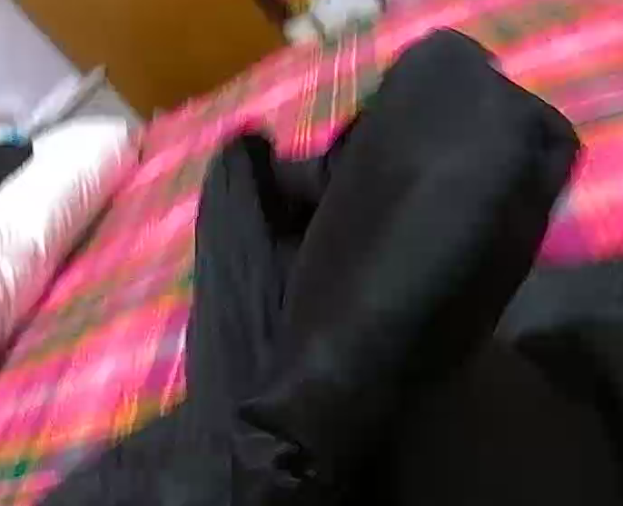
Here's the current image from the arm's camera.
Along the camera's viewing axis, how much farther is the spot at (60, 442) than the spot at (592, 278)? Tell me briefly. By about 24.0 centimetres.
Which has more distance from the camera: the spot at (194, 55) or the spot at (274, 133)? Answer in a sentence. It's the spot at (194, 55).
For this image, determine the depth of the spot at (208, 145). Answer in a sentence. The depth is 91.2 centimetres.
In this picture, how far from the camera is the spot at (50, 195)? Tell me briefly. About 88.8 centimetres from the camera.
